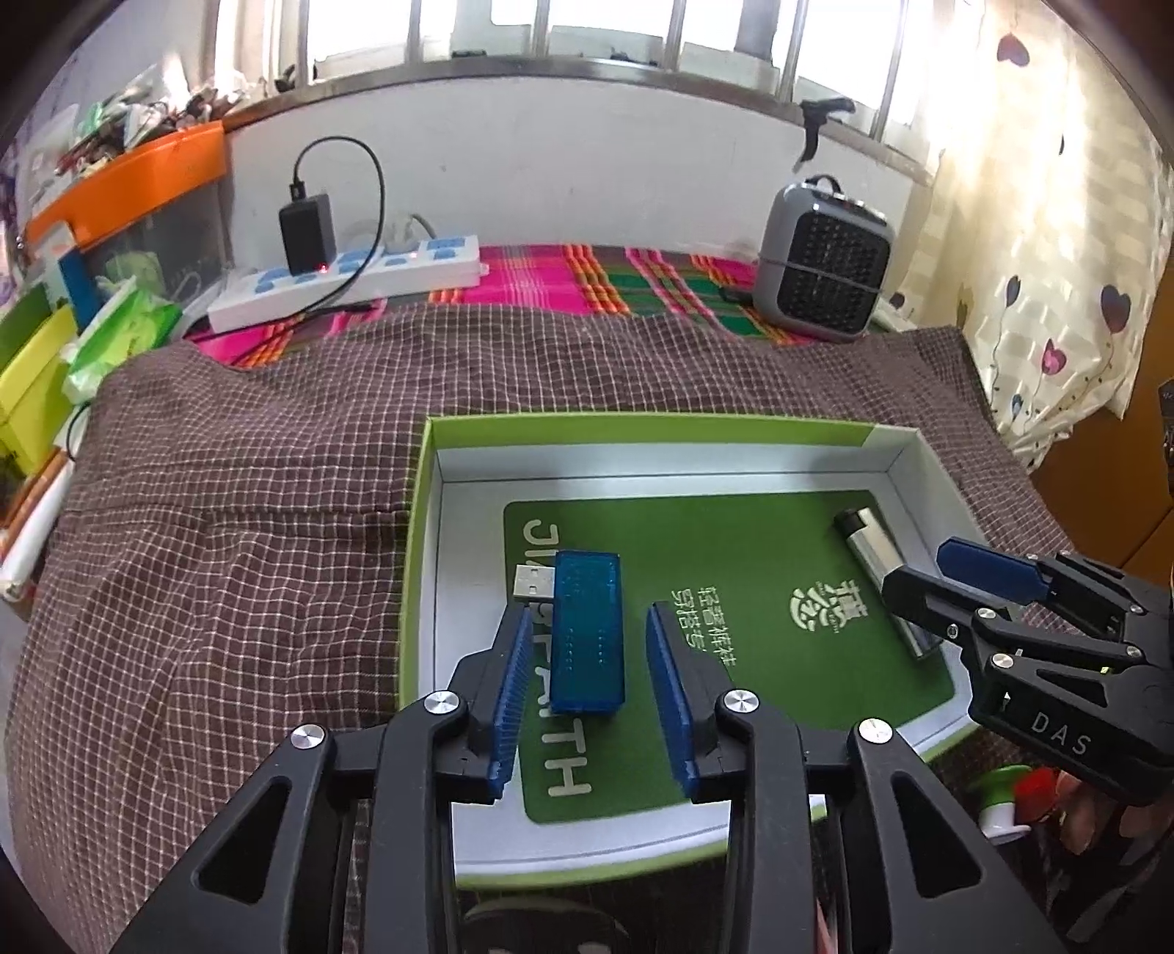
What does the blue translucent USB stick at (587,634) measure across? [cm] 2.2 cm.
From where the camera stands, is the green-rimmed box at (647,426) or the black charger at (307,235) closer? The green-rimmed box.
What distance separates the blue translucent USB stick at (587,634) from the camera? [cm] 13.0 cm.
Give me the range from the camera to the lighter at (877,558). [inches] 6.6 in.
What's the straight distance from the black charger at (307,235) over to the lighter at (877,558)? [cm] 44.5 cm.
